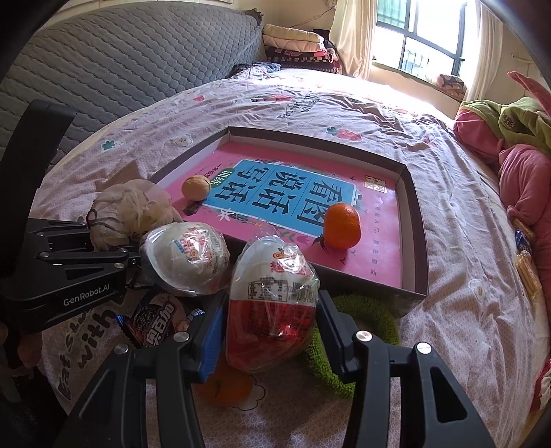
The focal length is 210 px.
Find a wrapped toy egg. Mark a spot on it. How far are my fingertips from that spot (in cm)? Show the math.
Where the fingertips would meet: at (275, 299), depth ~ 12.9 cm
Wrapped toy egg: at (271, 300), depth ~ 9.6 cm
Forward = object depth - fingertip depth = 9.6 - 12.9 = -3.3 cm
Right of the fingertips ~ -0.2 cm
Down from the fingertips ~ -0.9 cm
Straight-line distance = sqrt(forward**2 + right**2 + down**2) = sqrt((-3.3)**2 + (-0.2)**2 + (-0.9)**2) = 3.4 cm
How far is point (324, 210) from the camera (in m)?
0.223
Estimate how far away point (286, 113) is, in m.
0.436
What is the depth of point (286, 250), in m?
0.114
